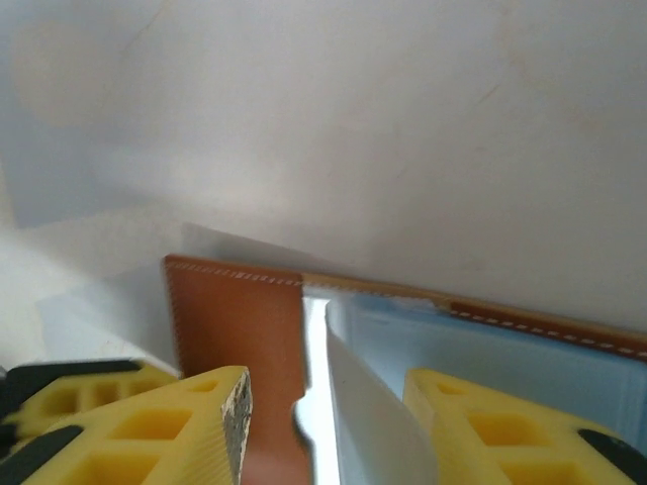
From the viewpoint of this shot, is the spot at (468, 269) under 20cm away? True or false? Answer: true
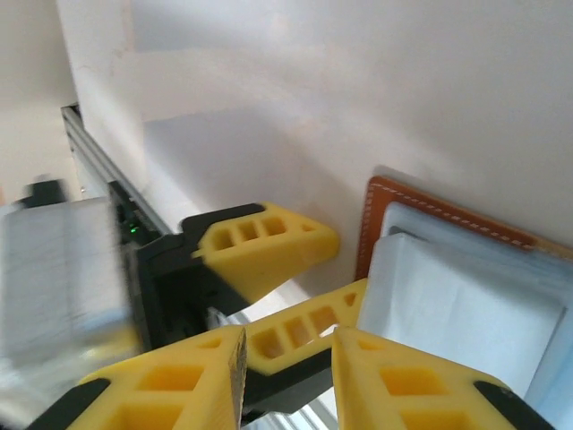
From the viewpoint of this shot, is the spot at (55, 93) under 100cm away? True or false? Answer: true
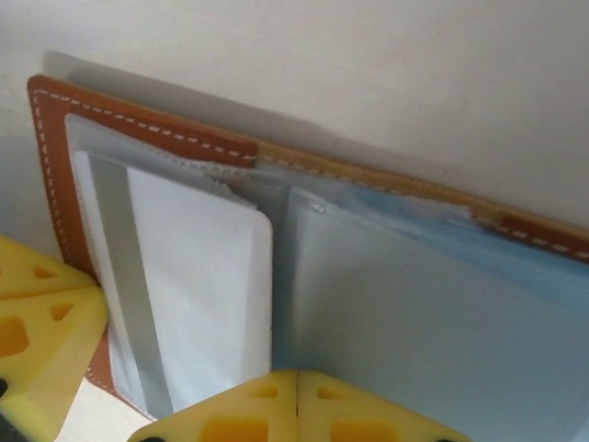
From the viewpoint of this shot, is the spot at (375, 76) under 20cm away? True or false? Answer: true
